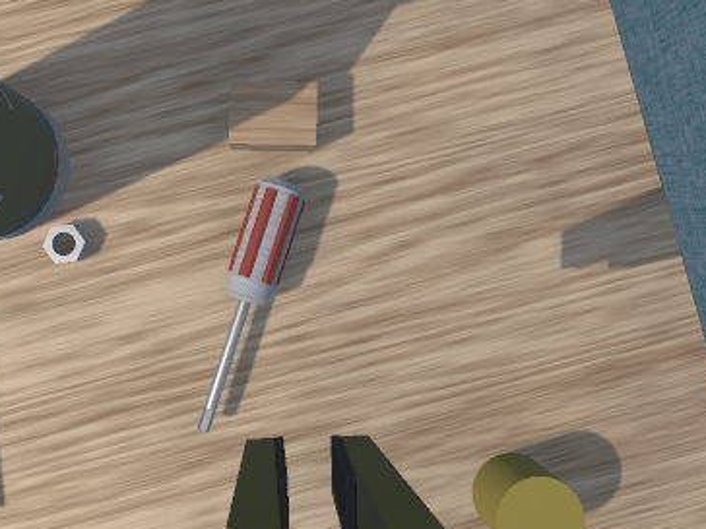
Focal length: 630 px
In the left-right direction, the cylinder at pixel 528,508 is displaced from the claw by 4 in right.
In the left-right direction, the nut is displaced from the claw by 4 in left.
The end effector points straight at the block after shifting 0 in left and 4 in up.
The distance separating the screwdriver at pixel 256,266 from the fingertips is 5 in.
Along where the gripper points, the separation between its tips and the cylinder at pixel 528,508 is 4 in.
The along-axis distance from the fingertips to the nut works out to 5 in.
